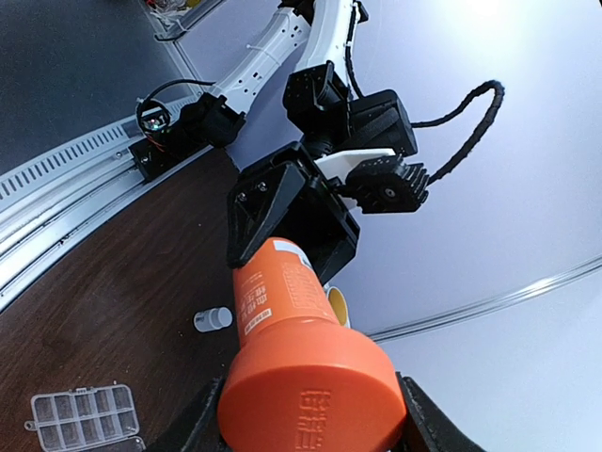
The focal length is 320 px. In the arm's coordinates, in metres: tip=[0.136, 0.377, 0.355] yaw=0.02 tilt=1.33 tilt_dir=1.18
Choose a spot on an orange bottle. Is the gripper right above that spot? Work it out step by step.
Orange bottle: at (312, 385)
Where the gripper would land: (41, 383)
Offset right in the image: about -0.029 m (measured parallel to the ground, though from here the point appears right of the landing spot)
Offset up in the image: about -0.003 m
Image right, in the arm's axes = (cos(yaw), sin(yaw)) = (cos(0.02), sin(0.02)) = (1.000, 0.020)
Image up, in the arm's axes = (-sin(yaw), cos(yaw)) = (-0.020, 1.000)
Move = offset right * image right + offset up * image up = -0.029 * (1.000, 0.020) + (-0.003) * (-0.020, 1.000) = (-0.029, -0.004) m
Target = tip + move = (0.136, 0.377) + (-0.029, -0.004) = (0.107, 0.373) m
Length of the move = sqrt((-0.029)^2 + (-0.004)^2) = 0.029 m
Lined up (within 0.02 m)? 0.029 >= 0.02, so no
